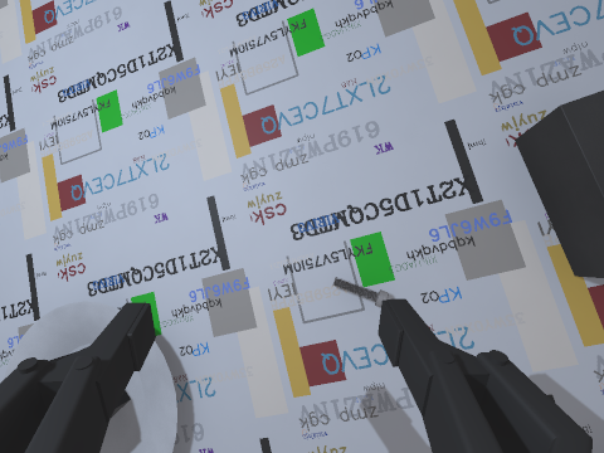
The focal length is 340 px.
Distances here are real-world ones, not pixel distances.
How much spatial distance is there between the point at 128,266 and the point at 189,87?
0.567 ft

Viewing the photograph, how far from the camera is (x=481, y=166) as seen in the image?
0.26 meters

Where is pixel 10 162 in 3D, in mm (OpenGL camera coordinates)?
(-305, 66, -327)

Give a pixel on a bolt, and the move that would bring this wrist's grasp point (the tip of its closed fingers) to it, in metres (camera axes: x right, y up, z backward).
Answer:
(363, 291), offset (0.057, -0.013, -0.124)

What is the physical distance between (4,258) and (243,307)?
0.26 metres

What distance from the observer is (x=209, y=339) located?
10.81 inches

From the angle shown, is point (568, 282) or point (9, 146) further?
point (9, 146)

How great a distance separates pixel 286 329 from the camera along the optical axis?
26.5 cm

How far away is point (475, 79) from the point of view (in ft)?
0.86

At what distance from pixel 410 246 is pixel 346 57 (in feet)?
0.53

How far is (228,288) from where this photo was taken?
0.906 ft

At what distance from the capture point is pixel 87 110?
1.042 feet

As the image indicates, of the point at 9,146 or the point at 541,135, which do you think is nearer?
the point at 541,135

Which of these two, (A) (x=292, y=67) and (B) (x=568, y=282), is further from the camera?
(A) (x=292, y=67)

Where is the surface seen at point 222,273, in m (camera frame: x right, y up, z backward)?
(-0.068, -0.040, -0.278)

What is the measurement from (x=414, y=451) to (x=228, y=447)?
140 millimetres

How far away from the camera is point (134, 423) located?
0.27 m

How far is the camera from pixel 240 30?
0.30 metres
